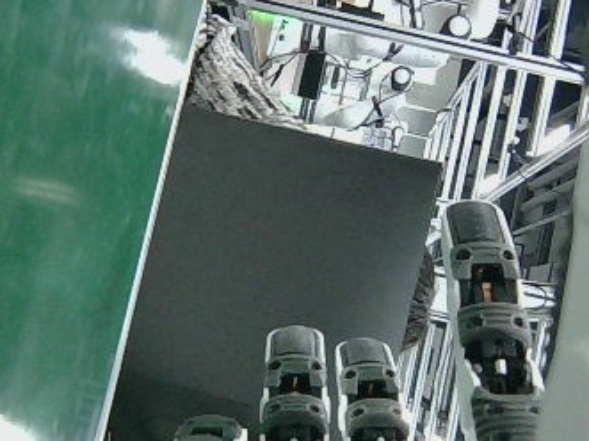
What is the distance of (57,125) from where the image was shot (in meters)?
0.155

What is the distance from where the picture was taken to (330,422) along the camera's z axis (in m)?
0.244

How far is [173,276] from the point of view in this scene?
0.605 meters

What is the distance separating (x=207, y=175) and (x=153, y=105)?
13.44 inches

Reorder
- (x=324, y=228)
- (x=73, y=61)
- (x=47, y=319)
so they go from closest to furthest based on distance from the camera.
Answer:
1. (x=73, y=61)
2. (x=47, y=319)
3. (x=324, y=228)

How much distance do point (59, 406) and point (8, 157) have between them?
4.21 inches

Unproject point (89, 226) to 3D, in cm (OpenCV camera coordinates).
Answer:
(-5.1, 0.2, 20.6)

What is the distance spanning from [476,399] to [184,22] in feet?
0.517

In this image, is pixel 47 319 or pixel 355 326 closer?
pixel 47 319

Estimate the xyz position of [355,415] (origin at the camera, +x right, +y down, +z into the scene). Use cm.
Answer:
(1.7, 5.6, 23.4)

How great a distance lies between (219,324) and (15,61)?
0.491 metres

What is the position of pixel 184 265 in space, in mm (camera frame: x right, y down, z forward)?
(-80, 33, 602)

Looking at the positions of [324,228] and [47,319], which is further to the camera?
[324,228]

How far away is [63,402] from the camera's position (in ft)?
0.738

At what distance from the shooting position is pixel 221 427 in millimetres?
192

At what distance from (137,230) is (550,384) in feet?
0.702

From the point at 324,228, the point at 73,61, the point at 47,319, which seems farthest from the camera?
the point at 324,228

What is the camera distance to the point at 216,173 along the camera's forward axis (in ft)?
1.930

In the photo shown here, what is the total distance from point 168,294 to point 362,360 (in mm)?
375

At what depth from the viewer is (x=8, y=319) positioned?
0.153 m

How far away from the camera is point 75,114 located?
0.166 meters

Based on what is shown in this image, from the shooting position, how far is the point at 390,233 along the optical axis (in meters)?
0.576
